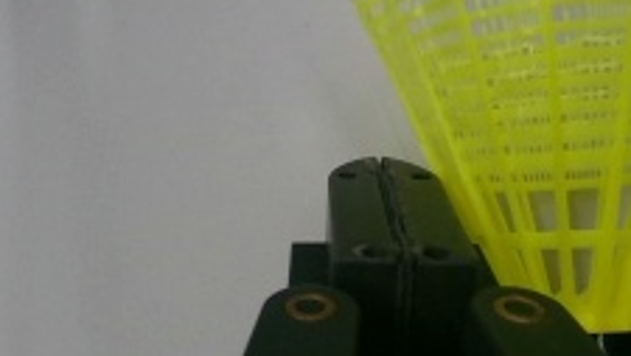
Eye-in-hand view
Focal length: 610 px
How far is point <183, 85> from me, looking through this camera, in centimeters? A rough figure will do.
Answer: 15 centimeters
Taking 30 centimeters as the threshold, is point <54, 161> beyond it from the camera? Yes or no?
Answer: no
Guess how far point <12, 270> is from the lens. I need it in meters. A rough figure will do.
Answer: 0.14 meters
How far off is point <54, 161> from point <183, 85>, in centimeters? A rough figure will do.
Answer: 4 centimeters
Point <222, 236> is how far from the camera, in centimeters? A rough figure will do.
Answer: 13 centimeters
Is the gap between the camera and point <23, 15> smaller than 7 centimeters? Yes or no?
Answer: no
